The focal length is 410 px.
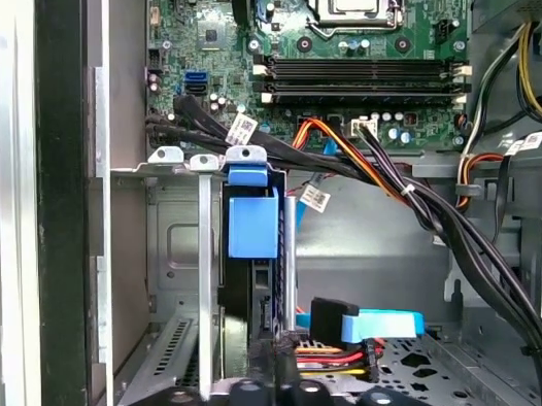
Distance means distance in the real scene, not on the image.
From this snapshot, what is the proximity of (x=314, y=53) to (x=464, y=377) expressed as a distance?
0.245 m

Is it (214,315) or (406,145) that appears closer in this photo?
(214,315)

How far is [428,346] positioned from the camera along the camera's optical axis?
0.311 meters

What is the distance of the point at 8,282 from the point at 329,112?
29.5cm

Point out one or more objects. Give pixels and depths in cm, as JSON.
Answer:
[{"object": "drive cage", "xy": [188, 288], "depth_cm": 32.7}, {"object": "disk", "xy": [252, 228], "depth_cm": 17.4}]

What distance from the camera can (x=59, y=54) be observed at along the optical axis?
0.150m

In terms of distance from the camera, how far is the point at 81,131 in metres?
0.152

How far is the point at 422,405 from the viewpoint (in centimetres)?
10.7

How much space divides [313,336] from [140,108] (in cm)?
21.9

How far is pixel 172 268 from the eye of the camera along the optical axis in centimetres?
32.6

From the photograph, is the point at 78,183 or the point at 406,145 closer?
the point at 78,183

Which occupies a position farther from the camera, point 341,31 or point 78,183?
point 341,31

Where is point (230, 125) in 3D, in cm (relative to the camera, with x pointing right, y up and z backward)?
(-3.1, 6.0, -31.0)

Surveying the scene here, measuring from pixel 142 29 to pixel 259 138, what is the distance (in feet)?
0.446

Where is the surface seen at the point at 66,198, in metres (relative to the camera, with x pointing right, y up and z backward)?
(-0.079, 0.002, -0.153)

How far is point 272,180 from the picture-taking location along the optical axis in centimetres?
18.2

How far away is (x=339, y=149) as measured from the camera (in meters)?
0.276

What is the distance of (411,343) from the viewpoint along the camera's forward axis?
324mm
